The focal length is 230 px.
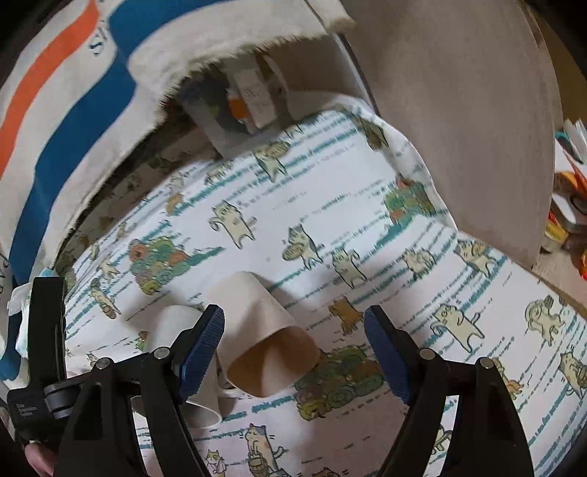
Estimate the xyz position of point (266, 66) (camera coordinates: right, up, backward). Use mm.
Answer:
(-34, 224, -212)

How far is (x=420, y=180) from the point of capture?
0.224 m

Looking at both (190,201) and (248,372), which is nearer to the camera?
(248,372)

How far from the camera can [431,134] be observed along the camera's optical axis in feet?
0.563

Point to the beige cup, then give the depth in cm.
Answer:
[264,338], 13.4 cm

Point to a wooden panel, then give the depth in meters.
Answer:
(459, 110), 0.126 meters

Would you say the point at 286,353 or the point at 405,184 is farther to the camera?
the point at 405,184

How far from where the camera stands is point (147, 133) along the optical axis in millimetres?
186

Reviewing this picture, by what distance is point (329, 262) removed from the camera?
0.251 meters

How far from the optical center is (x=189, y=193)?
7.95 inches

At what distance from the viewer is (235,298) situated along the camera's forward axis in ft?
0.599

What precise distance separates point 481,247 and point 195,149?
15.65 inches

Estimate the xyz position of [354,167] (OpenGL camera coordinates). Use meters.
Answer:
(0.069, 0.091, -0.239)

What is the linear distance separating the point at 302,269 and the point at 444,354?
0.173 m

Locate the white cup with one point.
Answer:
(176, 330)

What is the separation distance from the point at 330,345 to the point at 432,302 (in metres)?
0.098

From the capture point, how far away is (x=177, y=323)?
18.7cm

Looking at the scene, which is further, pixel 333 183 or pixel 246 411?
pixel 333 183

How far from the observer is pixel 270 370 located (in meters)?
0.176

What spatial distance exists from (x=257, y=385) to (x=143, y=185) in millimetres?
339

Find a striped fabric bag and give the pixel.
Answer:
(73, 110)
